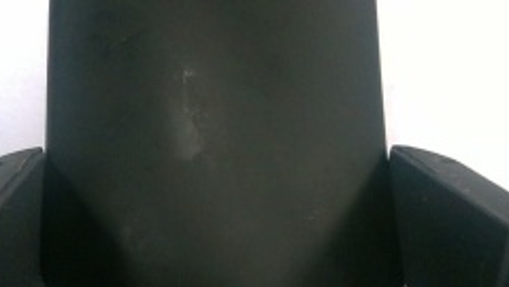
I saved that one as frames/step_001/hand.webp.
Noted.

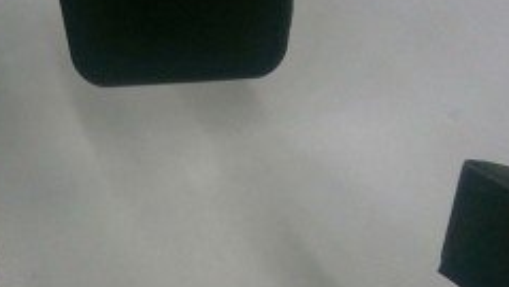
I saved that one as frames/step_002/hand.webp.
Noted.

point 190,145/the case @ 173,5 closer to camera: The case @ 173,5
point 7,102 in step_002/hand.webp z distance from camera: 243 mm
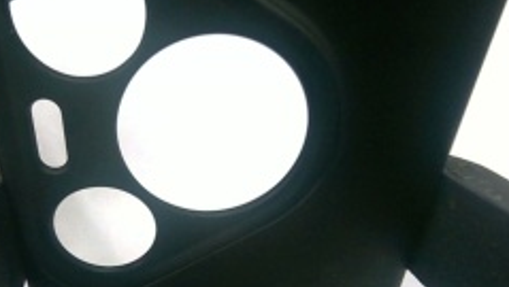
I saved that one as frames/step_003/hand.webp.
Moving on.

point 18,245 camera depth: 77 mm
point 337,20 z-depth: 73 mm
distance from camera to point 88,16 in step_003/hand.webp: 422 mm
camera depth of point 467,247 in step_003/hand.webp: 80 mm
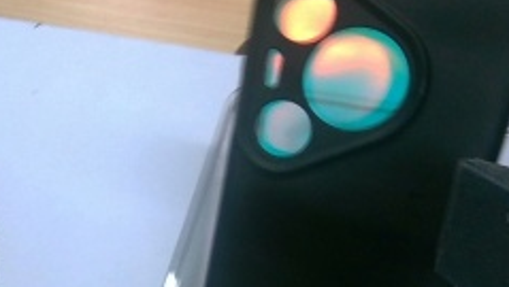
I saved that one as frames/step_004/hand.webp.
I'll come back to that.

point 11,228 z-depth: 221 mm
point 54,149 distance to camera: 245 mm
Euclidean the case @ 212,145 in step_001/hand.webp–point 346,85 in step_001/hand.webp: 31 mm
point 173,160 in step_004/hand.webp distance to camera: 238 mm
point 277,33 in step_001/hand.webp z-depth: 99 mm
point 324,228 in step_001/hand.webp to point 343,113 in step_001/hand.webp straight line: 24 mm
